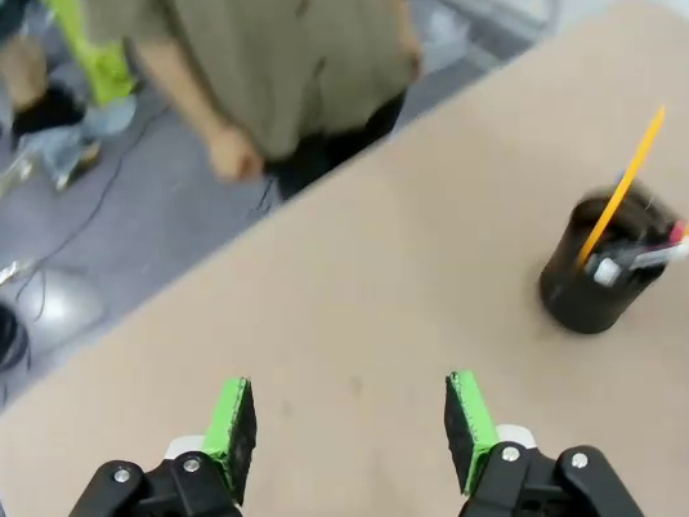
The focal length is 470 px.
Which is nearer to the camera, would you say: the holder @ <593, 293> or point <148, 362>?

holder @ <593, 293>

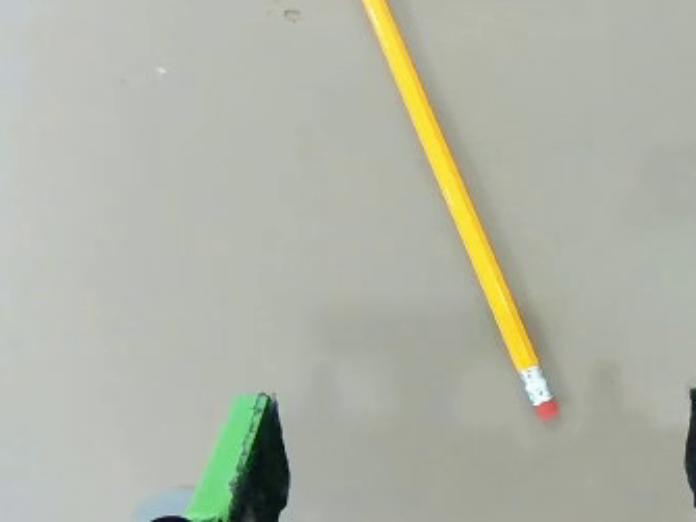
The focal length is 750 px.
Which is nearer to the camera, would you say: the pencil @ <437, 163> or point <92, 412>?

pencil @ <437, 163>

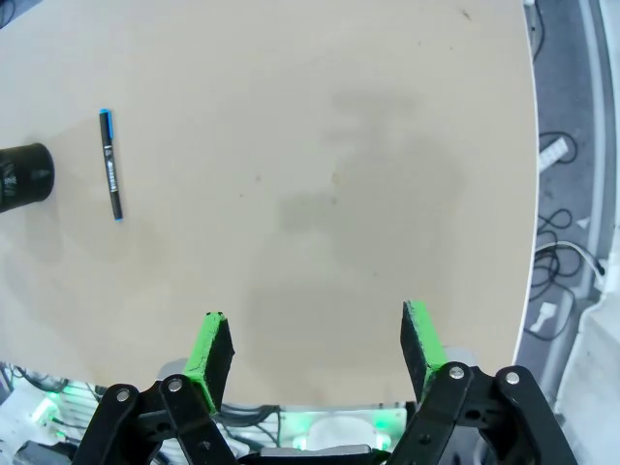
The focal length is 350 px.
Which is nearer to the camera, would you say: point <302, 283> or point <542, 232>?

point <302, 283>

